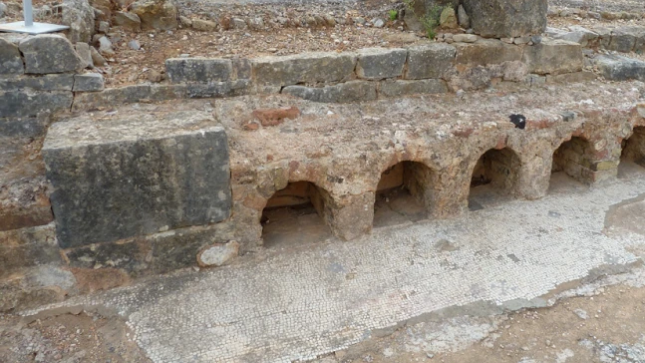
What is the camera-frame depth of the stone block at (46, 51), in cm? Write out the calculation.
Edge pixels: (22, 60), (79, 57)
True size across the view ≈ 36.0 cm
Size in the image = √((79 − 22)² + (60 − 57)²) = 57 px
Focal length ≈ 540 px
Depth = focal length × true size / size in the image = 540 × 36.0 / 57 = 341.1 cm
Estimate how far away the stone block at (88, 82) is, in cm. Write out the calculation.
Edge pixels: (73, 83), (104, 81)
True size across the view ≈ 20.5 cm
Size in the image = √((104 − 73)² + (83 − 81)²) = 31 px
Depth = focal length × true size / size in the image = 540 × 20.5 / 31 = 357.1 cm
